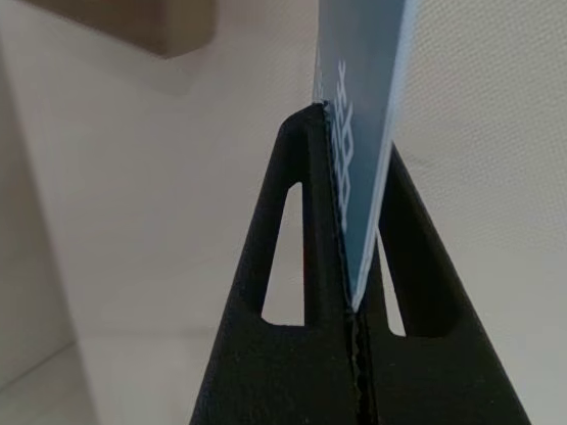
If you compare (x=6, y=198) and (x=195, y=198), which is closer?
(x=195, y=198)

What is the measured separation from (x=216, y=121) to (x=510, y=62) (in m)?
0.110

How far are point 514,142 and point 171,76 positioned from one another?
12.1 cm

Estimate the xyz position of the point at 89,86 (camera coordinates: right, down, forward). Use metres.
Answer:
(-0.078, -0.051, 0.261)

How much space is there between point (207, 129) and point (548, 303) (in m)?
0.129

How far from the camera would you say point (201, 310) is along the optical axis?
33.8cm

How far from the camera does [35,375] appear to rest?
1008 mm

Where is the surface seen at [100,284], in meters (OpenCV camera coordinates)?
(-0.105, 0.041, 0.380)

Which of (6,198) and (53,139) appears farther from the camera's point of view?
(6,198)

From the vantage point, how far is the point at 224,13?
20.2 centimetres

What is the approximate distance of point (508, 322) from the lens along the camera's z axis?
22.4cm

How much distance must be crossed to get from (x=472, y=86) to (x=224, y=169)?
0.358 feet

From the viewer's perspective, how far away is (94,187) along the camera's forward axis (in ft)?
1.033

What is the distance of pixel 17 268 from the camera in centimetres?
86.7

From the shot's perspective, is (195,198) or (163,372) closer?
(195,198)

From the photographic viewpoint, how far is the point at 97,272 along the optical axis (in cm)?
37.2

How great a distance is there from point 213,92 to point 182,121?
2.5 cm

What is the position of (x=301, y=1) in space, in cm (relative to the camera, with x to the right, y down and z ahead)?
(0.5, -6.1, 18.5)

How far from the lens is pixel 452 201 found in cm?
20.2

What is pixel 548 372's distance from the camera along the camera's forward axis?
0.230m

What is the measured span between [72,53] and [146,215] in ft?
0.277

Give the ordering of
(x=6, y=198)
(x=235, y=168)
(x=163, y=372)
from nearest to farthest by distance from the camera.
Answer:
(x=235, y=168) → (x=163, y=372) → (x=6, y=198)

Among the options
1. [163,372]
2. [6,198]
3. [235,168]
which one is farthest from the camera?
[6,198]
